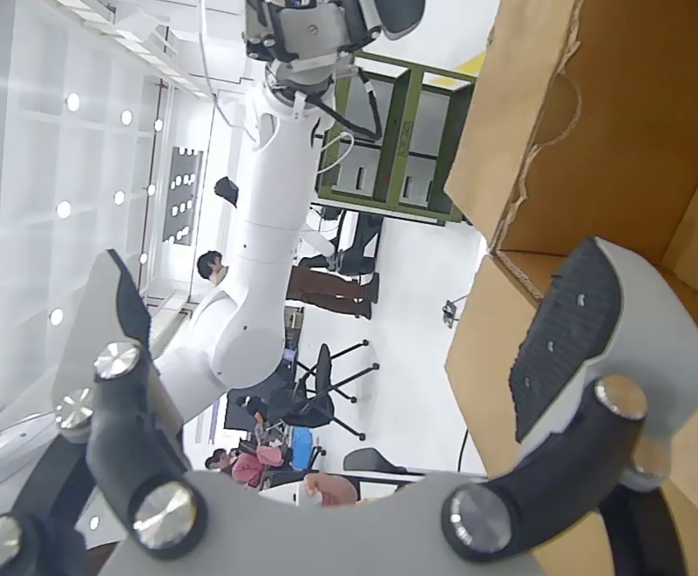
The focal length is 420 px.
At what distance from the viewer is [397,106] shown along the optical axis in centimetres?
174.2

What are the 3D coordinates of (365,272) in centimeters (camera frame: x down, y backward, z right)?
(-14.9, -351.7, 10.2)

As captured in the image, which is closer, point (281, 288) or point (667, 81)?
point (667, 81)

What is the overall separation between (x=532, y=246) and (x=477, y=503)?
29.0cm

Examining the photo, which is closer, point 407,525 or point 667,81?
point 407,525

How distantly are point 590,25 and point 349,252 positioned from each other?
10.534 ft

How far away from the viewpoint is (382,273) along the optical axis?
3361 mm

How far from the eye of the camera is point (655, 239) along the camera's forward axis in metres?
0.324

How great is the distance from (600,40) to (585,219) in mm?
127

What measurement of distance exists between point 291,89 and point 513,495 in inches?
15.26

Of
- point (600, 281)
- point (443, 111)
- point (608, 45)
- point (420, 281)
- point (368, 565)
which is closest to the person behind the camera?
point (368, 565)

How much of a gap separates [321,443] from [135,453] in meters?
4.219

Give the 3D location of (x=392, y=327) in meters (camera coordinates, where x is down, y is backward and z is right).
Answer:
(0.261, -3.015, 0.278)

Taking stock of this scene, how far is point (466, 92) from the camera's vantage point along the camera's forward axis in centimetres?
170.0

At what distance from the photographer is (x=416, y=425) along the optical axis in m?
2.432

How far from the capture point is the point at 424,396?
2379mm

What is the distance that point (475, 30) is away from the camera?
2076mm

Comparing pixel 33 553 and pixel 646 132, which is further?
pixel 646 132

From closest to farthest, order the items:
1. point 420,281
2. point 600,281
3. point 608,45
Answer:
point 600,281 < point 608,45 < point 420,281

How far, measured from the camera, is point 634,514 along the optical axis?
2.89 inches

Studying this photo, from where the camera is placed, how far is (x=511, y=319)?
294 mm

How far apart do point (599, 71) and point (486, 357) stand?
21.7 cm

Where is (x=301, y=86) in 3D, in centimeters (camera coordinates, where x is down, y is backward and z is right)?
(-18.9, -36.6, -4.8)
